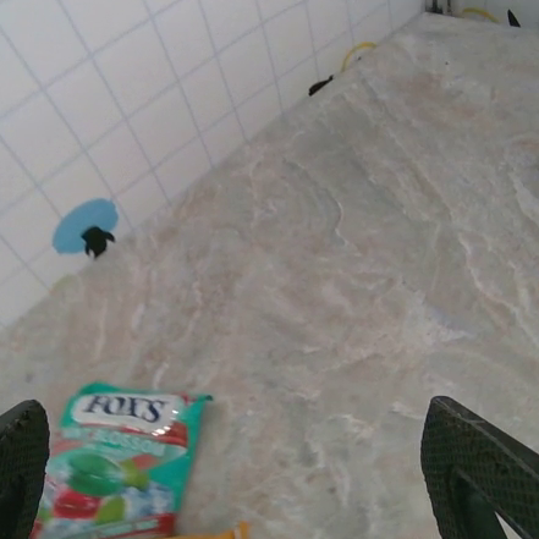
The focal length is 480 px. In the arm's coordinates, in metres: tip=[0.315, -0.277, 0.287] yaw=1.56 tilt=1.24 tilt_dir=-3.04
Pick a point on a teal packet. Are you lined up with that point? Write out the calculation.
Teal packet: pixel (125, 443)
Going straight down, the gripper lands: below the picture
Error right in the picture ~ -0.169 m
Error up in the picture ~ 0.111 m
Picture right, in the arm's axes = (cos(yaw), sin(yaw)) = (cos(1.56), sin(1.56)) = (0.011, 1.000)
Picture up, in the arm's axes = (-sin(yaw), cos(yaw)) = (-1.000, 0.011)
Move = error right * picture right + error up * picture up = -0.169 * (0.011, 1.000) + 0.111 * (-1.000, 0.011) = (-0.113, -0.168) m
Target = tip + move = (0.315, -0.277) + (-0.113, -0.168) = (0.202, -0.445) m
Distance to move = sqrt((-0.113)**2 + (-0.168)**2) = 0.202 m
Lined up (within 0.02 m)? 0.202 >= 0.02, so no
